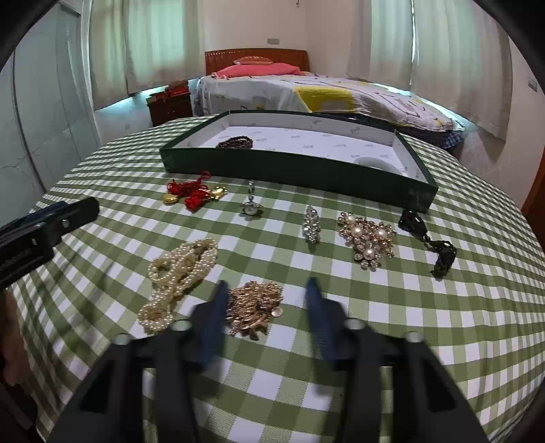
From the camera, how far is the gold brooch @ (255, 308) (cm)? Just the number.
11.6

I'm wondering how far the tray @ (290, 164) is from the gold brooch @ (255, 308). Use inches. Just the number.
5.6

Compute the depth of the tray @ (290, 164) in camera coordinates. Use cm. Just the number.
19.8

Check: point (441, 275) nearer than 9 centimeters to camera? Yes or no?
No

